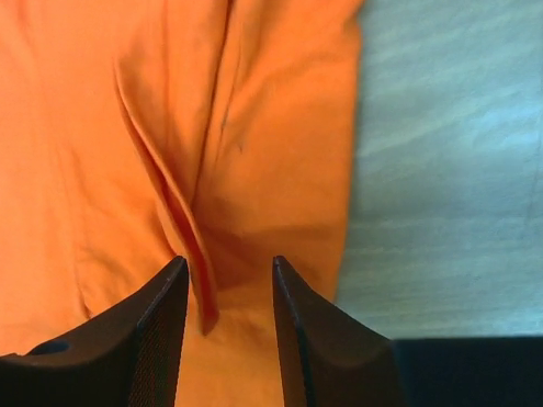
Input: How far off is point <515, 252> from whoever took this picture in cm? A rough figure will do.
Output: 15
Input: Is point <81, 139> more in the foreground than point <397, 160>? Reply YES or NO.
Output: NO.
Input: What's the camera depth reading for point <292, 173> in cm? A rough figure will do.
Output: 16
Input: From this vantage point, how far off is point <150, 79> in cm? A rough figure will do.
Output: 17
Input: Checking: how far is point <509, 284> from my camera right now in cm? A rough figure will do.
Output: 15
Input: Can you measure point <81, 139> to point <515, 252> in cm? A rough figure will do.
Output: 18
Input: Estimate the camera's range to point <489, 193>. Give it in cm. A rough figure will do.
Output: 15
